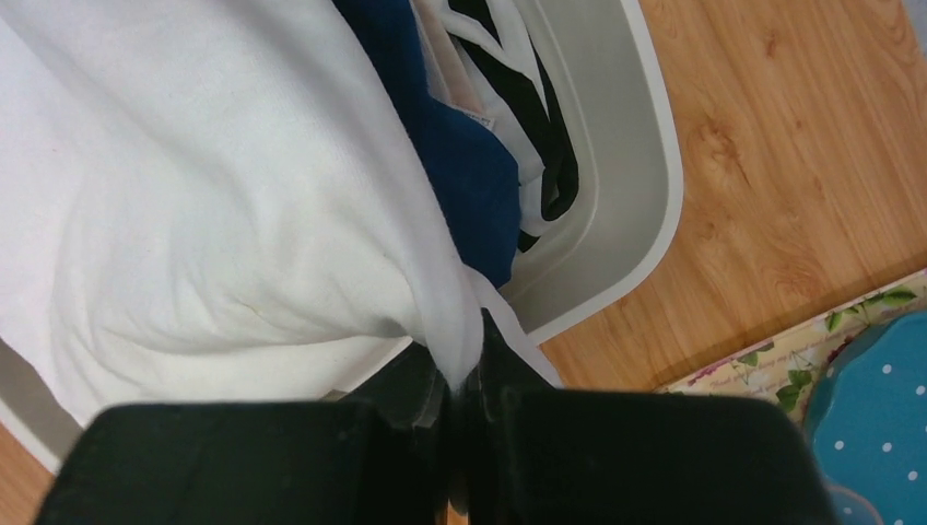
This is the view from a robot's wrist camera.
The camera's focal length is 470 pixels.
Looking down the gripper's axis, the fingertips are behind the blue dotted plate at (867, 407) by 5.1 cm.
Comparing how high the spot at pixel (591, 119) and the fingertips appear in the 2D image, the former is higher.
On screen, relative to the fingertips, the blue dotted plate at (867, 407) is lower.
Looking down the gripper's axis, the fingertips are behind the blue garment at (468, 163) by 8.5 cm.
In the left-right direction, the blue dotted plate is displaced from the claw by 29.9 cm right.
